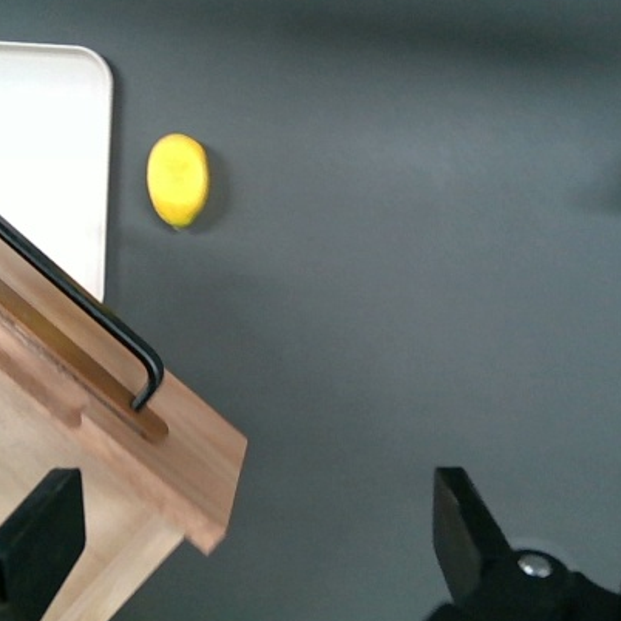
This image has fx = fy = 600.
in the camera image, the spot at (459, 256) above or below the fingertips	above
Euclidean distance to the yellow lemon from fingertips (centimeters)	41.9
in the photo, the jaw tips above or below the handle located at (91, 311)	below
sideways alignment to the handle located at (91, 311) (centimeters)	8.1 left
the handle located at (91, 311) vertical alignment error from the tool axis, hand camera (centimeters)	2.2 up
